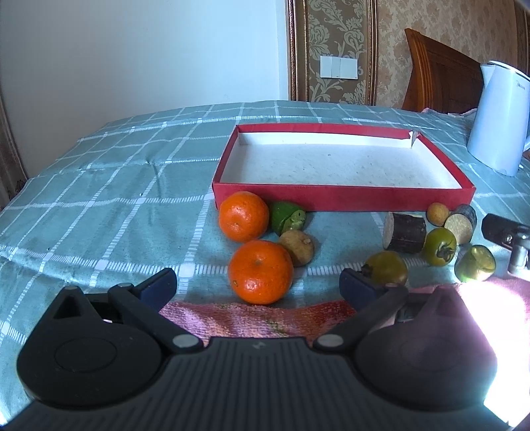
Estimate how far from the lens the dark green tomato at (439, 250) is. (in centimetres) Use a full sentence.
Answer: The depth at the dark green tomato at (439, 250) is 16.2 cm.
How wide is the orange at (260, 267) where the fingers would close on it? (in centimetres) Use a full sentence.
Answer: The physical width of the orange at (260, 267) comes out to 4.3 cm.
From this vantage point, how far off is the red cardboard box lid at (317, 166)? (in centimetres) Use a full sentence.
Answer: The distance between the lens and the red cardboard box lid at (317, 166) is 31.9 cm.
